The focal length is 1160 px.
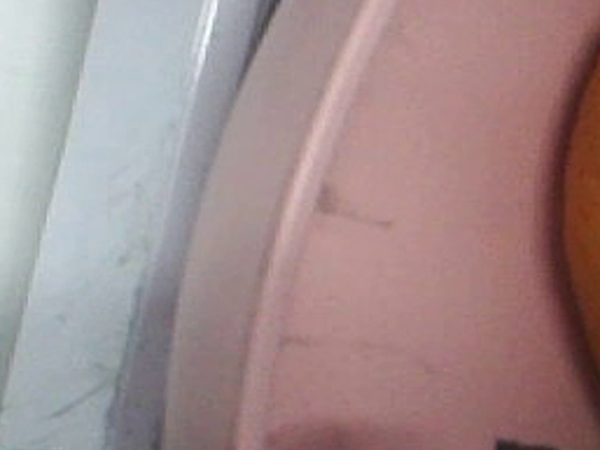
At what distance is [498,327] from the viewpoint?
6.59 inches

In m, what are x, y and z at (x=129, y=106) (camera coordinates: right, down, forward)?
(-0.022, -0.015, 0.147)

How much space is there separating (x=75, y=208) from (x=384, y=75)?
0.143 ft

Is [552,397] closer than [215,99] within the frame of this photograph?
No

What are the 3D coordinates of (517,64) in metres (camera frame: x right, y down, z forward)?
(0.030, -0.022, 0.161)

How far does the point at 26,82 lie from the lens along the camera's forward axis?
0.587ft

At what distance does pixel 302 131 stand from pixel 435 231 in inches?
2.27

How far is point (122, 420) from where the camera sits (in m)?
0.137

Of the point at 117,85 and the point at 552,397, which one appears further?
the point at 552,397

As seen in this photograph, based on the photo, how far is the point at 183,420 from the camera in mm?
117

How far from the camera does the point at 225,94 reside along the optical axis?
0.467ft

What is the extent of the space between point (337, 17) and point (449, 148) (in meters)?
0.053

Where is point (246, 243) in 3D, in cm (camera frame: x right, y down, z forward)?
(-0.5, 0.2, 10.7)

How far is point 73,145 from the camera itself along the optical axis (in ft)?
0.512

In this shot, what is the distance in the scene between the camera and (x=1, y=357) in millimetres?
184

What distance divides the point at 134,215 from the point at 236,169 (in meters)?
0.032

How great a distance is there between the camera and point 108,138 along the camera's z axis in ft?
0.490

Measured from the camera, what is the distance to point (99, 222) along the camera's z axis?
14.7cm

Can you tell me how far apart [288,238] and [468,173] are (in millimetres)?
62

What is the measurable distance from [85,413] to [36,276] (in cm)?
2.4
